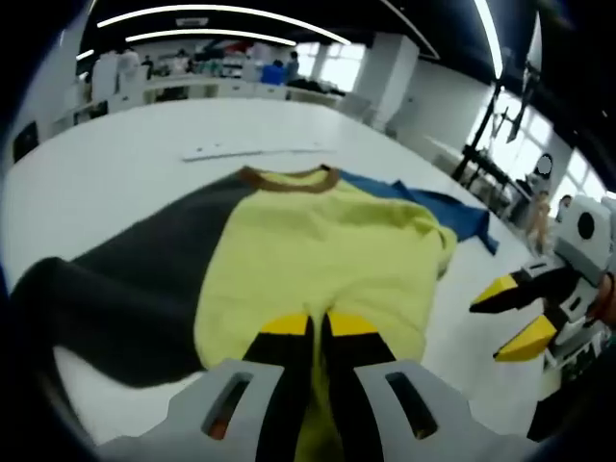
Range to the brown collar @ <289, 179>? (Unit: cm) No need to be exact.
23
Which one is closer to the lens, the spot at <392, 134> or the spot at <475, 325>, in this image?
spot at <475, 325>
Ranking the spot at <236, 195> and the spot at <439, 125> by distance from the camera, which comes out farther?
spot at <439, 125>
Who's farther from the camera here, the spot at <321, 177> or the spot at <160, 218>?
spot at <321, 177>
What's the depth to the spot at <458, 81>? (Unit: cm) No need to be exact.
274
